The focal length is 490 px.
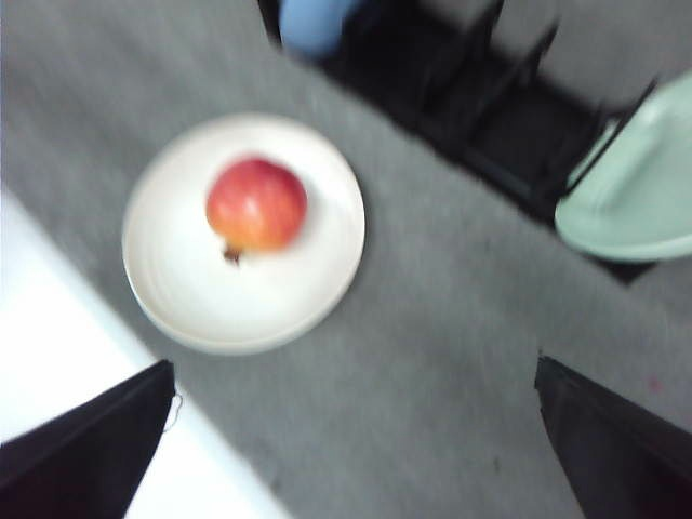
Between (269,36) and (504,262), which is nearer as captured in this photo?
(504,262)

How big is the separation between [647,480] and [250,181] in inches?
12.92

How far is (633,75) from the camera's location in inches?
18.43

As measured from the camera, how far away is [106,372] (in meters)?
0.398

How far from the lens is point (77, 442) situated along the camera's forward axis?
0.085 meters

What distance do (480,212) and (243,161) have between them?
0.205m

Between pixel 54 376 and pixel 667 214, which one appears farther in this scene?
pixel 54 376

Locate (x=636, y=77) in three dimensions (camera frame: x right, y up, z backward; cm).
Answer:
(26.7, 17.2, -46.7)

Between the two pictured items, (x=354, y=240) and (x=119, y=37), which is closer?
(x=354, y=240)

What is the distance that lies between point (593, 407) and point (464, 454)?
291 millimetres

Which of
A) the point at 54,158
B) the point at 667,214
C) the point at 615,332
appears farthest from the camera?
the point at 54,158

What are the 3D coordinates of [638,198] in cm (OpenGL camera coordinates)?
(21.6, 4.6, -37.6)

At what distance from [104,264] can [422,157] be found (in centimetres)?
29.9

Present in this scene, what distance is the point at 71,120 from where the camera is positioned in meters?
0.487

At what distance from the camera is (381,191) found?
442 mm

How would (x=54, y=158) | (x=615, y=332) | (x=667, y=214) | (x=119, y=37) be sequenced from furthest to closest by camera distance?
(x=119, y=37), (x=54, y=158), (x=615, y=332), (x=667, y=214)

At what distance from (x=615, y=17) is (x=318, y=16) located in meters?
0.316

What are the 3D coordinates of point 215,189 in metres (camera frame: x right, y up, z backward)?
(-0.107, 0.052, -0.375)

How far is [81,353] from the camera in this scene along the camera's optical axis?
1.330ft

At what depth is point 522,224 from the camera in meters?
0.422

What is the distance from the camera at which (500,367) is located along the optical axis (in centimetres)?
38.2

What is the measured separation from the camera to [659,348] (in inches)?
14.95

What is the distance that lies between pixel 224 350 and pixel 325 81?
0.277 m
